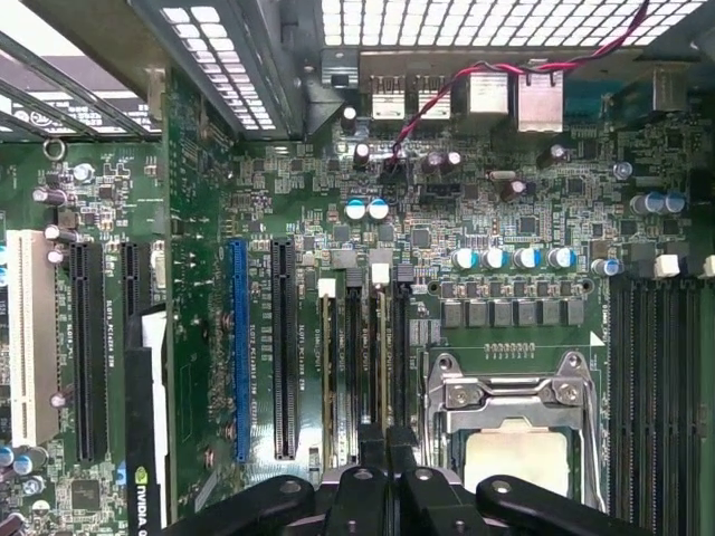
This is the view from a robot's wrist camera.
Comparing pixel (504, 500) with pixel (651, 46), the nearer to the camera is pixel (504, 500).
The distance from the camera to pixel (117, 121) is 16.5 centimeters.
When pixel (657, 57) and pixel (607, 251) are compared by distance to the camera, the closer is pixel (657, 57).
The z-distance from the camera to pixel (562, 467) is 18.4 centimeters.
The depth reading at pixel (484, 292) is 18.8 centimeters.
